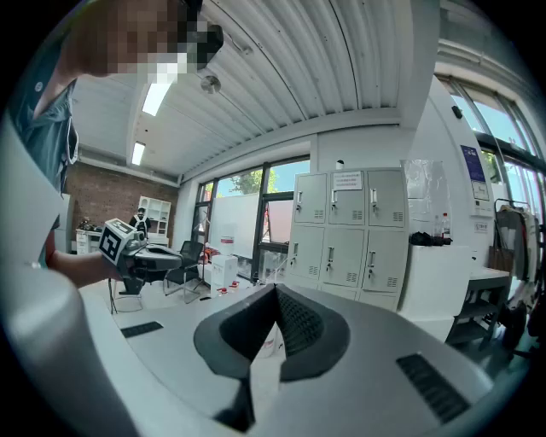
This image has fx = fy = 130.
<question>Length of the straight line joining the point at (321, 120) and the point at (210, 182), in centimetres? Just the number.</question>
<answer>344.6</answer>
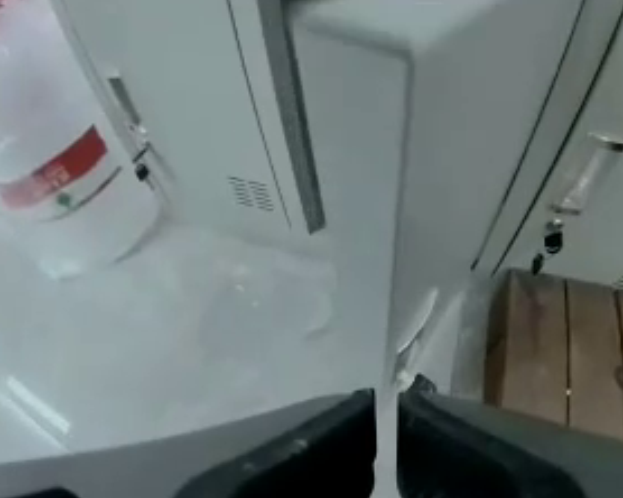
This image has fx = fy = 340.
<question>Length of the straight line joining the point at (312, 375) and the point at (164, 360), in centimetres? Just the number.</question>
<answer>24.7</answer>
